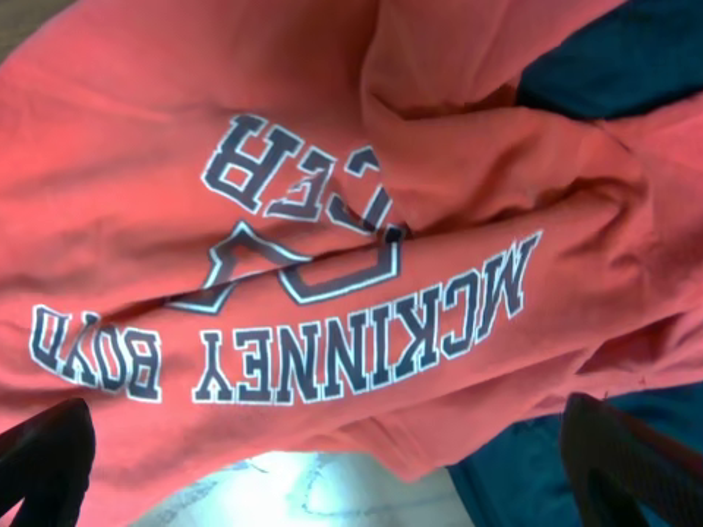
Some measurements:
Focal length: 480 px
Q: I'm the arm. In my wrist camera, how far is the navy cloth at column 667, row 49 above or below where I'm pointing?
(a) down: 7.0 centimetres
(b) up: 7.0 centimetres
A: b
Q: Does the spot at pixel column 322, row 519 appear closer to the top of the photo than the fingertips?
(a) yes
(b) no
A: b
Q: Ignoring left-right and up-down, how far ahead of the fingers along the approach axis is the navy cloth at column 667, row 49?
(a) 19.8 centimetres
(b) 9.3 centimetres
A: a
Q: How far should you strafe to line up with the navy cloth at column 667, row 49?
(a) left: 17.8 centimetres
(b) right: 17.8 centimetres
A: b
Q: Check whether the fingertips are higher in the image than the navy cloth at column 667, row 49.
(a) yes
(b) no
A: b
